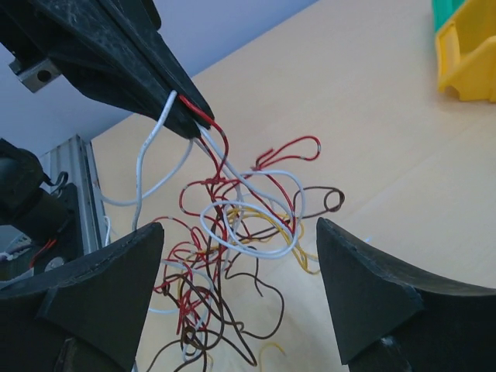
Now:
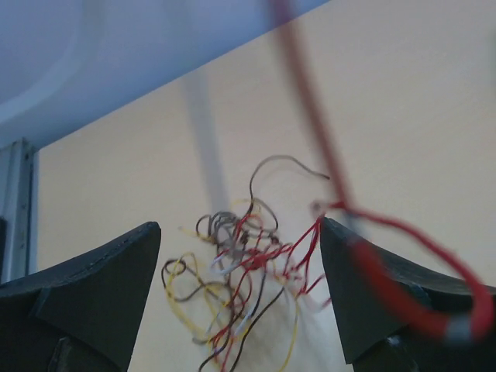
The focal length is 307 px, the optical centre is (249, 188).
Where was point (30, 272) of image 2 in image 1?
[98, 214]
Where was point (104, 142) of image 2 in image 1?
[140, 130]
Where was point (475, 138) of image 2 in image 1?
[404, 88]
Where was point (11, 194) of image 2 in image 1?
[75, 171]
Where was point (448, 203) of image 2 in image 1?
[382, 129]
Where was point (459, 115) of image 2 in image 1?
[396, 75]
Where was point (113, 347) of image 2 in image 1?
on the gripper
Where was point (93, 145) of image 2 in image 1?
[132, 132]
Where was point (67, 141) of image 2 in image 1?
[111, 133]
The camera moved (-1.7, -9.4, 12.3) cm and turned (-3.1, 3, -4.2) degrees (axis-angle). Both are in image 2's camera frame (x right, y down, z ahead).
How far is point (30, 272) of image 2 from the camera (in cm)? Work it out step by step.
In image 1: (98, 214)
Lens distortion: small
With the camera's turn undone = (98, 214) rotated by (3.1, -3, 4.2) degrees = (77, 186)
Shift in y = 186 - 272 = -86 px
Pixels from centre = 186 - 188 = -2 px
Depth = (focal length * move down - pixels from centre * move ahead) / shift = (307 * (-9.4) - (-2) * 12.3) / (-86) = (-2885.8 - (-24.6)) / (-86) = -2861.2 / (-86) = 33.3 cm
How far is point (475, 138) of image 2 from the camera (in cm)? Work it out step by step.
In image 1: (404, 88)
Lens distortion: small
With the camera's turn undone = (404, 88) rotated by (3.1, -3, 4.2) degrees = (394, 83)
Shift in x = 394 - 475 = -81 px
Pixels from centre = 394 - 249 = 145 px
Depth = (focal length * move right - pixels from centre * move ahead) / shift = (307 * (-1.7) - 145 * 12.3) / (-81) = (-521.9 - 1783.5) / (-81) = -2305.4 / (-81) = 28.5 cm
